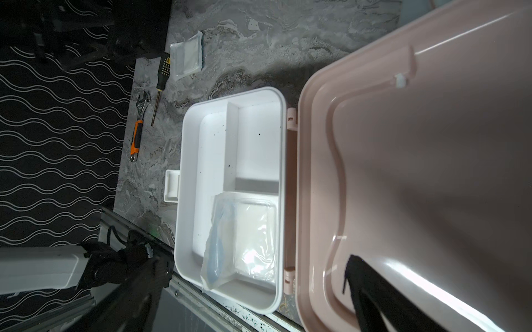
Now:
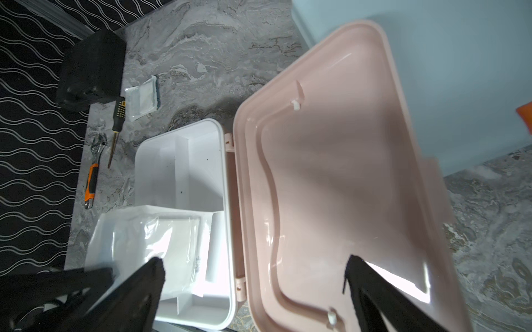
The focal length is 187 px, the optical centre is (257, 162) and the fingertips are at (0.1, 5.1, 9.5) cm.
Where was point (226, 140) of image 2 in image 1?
[289, 116]
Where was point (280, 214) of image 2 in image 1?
[347, 211]
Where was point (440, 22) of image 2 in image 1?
out of view
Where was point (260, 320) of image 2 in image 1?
[307, 318]
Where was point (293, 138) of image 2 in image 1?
[384, 124]
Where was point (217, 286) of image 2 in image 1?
[263, 271]
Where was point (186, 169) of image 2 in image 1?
[235, 141]
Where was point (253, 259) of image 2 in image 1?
[305, 254]
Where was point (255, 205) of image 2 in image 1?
[315, 195]
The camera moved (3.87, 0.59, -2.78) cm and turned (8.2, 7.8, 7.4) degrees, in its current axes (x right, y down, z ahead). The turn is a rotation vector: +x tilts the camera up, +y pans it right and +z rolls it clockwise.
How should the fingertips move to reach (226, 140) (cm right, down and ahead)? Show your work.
Same point in image 1: (289, 116)
Lens distortion: small
Without the rotation = (289, 116) rotated by (-8.2, -7.8, -7.4) degrees = (259, 142)
Shift in x = 259 - 226 = 33 px
Pixels from centre = 259 - 257 = 2 px
Depth = (focal length · move right - pixels from centre · move ahead) / shift = (187 · 3.87 - 2 · (-2.78)) / 33 = (723.69 - (-5.56)) / 33 = 729.25 / 33 = 22.1 cm
Right of the camera ≈ -3.7 cm
Down from the camera ≈ -2.4 cm
Offset = (right, down, depth) - fingertips = (-3.7, -2.4, 22.1) - (0.1, 5.1, 9.5) = (-3.8, -7.5, 12.6) cm
If I closed now, would that point be between the fingertips? no
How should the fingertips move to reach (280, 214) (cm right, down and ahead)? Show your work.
Same point in image 1: (347, 211)
Lens distortion: small
Without the rotation = (347, 211) rotated by (-8.2, -7.8, -7.4) degrees = (328, 227)
Shift in x = 328 - 280 = 48 px
Pixels from centre = 328 - 257 = 71 px
Depth = (focal length · move right - pixels from centre · move ahead) / shift = (187 · 3.87 - 71 · (-2.78)) / 48 = (723.69 - (-197.38)) / 48 = 921.07 / 48 = 19.2 cm
Right of the camera ≈ 2.3 cm
Down from the camera ≈ 4.9 cm
Offset = (right, down, depth) - fingertips = (2.3, 4.9, 19.2) - (0.1, 5.1, 9.5) = (2.2, -0.2, 9.7) cm
If I closed now, would that point be between the fingertips? no
